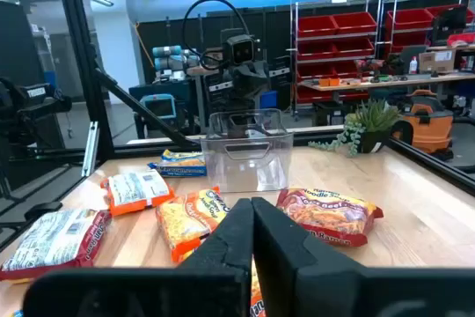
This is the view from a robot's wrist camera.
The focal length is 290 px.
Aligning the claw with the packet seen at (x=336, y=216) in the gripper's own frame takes 0.133m to the right and 0.135m down.
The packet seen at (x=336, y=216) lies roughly 0.285m from the fingertips.
